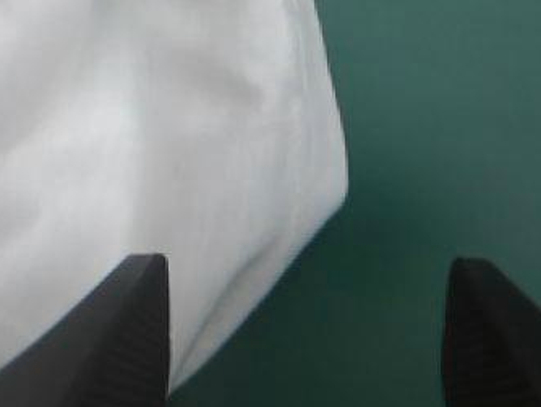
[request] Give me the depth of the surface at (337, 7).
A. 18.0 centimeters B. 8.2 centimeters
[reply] A.
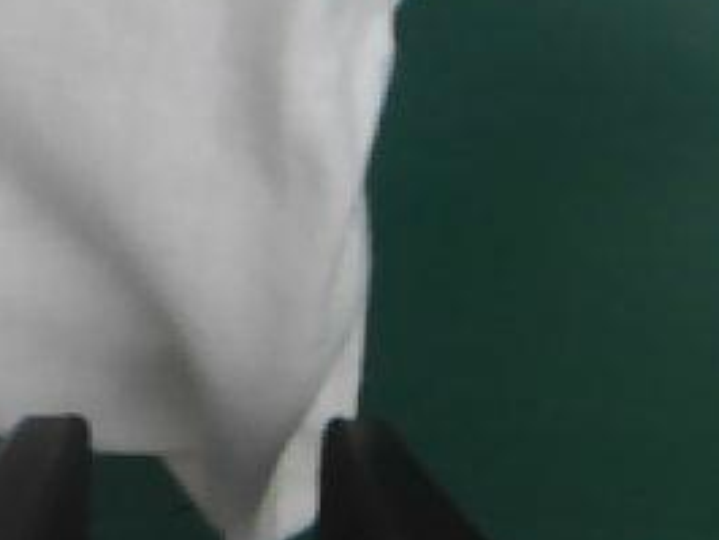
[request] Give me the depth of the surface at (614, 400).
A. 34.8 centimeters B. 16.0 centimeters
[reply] B.
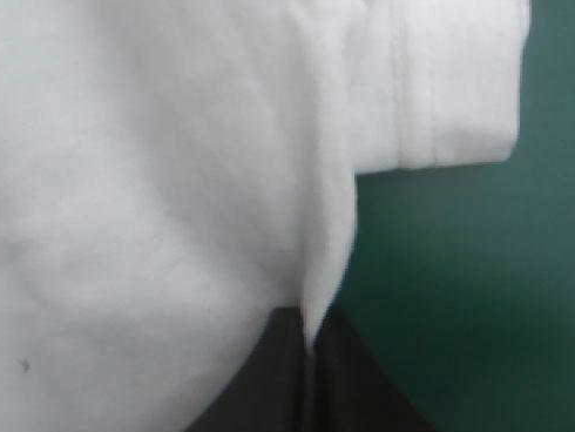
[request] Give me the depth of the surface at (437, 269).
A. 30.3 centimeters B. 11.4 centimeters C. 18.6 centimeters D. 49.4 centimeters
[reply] B.
